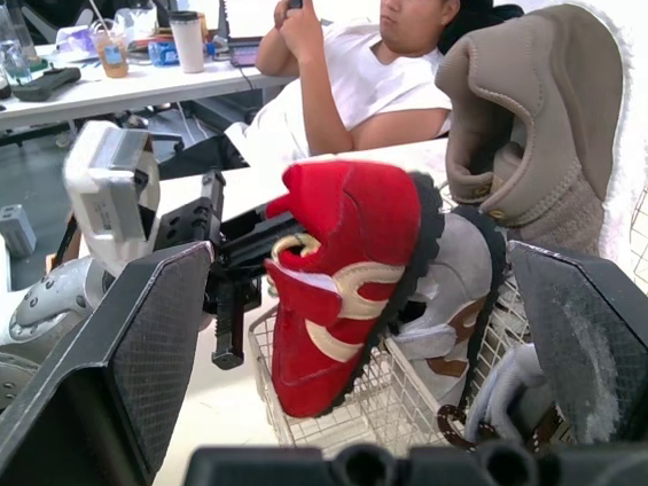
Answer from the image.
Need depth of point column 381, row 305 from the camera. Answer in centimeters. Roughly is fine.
About 20cm.

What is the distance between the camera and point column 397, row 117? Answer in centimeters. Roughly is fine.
I'd say 92cm.

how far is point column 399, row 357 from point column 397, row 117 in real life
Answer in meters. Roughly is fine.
My estimate is 0.77m.

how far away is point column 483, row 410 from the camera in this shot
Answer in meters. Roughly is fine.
The depth is 0.17m.

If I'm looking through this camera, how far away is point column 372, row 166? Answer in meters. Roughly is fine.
That's 0.19m.

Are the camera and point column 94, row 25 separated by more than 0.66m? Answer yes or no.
yes

